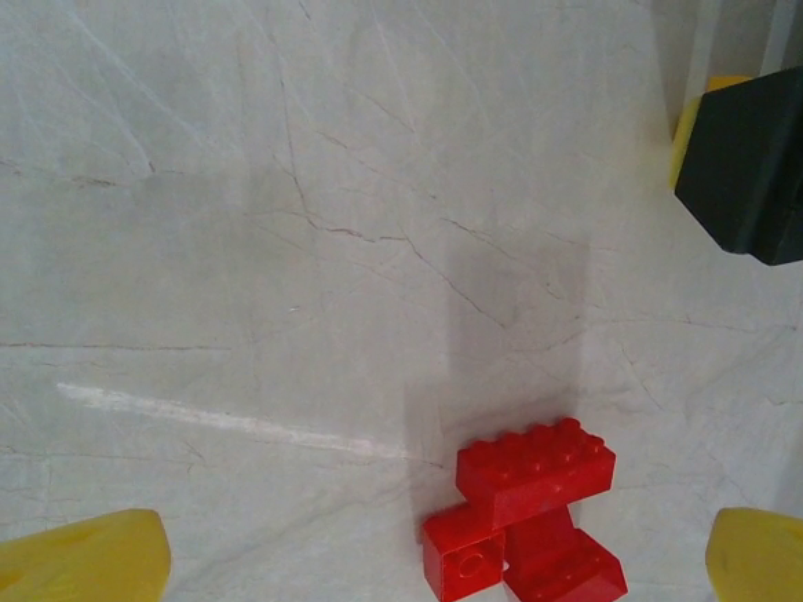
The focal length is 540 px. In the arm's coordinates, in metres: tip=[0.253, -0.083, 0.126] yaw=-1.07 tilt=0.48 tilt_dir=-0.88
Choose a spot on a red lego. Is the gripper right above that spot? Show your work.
Red lego: at (521, 475)
Going straight down, the gripper lands at: (285, 332)
Offset right in the picture ≈ 0.084 m
Offset up in the picture ≈ -0.070 m
Picture right, in the arm's axes = (cos(yaw), sin(yaw)) = (cos(-1.07), sin(-1.07)) = (0.480, -0.877)
Picture up, in the arm's axes = (-sin(yaw), cos(yaw)) = (0.877, 0.480)
Move = offset right × picture right + offset up × picture up = 0.084 × (0.480, -0.877) + (-0.070) × (0.877, 0.480) = (-0.021, -0.107) m
New position = tip + move = (0.253, -0.083) + (-0.021, -0.107) = (0.232, -0.190) m
Distance to move = √((-0.021)² + (-0.107)²) = 0.109 m
Lined up (within 0.02 m)? 0.109 ≥ 0.02, so no
